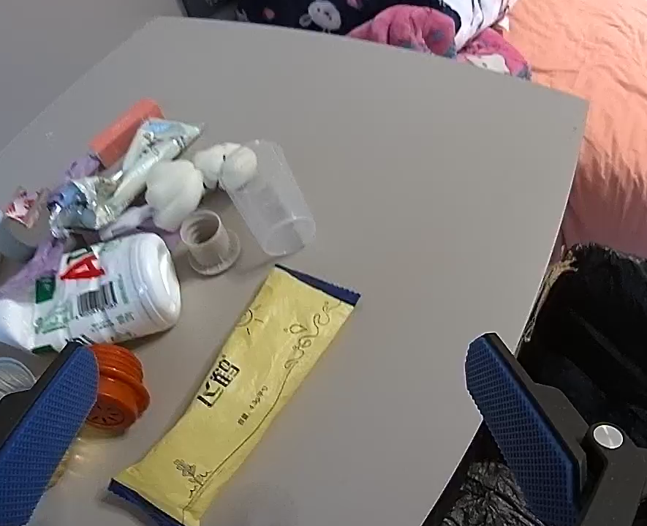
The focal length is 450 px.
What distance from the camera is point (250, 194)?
0.244m

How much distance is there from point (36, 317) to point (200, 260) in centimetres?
10.5

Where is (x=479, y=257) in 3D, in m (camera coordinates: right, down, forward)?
(0.085, -0.002, 0.234)

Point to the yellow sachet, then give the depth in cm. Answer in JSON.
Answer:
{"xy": [241, 395], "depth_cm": 19.4}

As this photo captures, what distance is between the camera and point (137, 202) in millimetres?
281

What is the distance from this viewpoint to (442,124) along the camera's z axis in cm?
29.1

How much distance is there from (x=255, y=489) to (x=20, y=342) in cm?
15.3

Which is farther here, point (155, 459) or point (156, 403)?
point (156, 403)

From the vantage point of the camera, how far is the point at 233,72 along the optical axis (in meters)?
0.366

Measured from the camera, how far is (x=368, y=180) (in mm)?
275

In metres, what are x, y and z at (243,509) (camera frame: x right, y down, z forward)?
(-0.034, 0.115, 0.183)

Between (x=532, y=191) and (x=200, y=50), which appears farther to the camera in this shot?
(x=200, y=50)

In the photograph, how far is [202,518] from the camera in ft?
0.595

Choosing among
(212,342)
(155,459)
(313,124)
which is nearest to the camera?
(155,459)

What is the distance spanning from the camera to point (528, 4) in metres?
0.852

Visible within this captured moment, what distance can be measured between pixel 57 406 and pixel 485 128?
0.949ft

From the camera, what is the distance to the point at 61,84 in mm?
411

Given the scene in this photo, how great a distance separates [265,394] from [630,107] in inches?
32.00
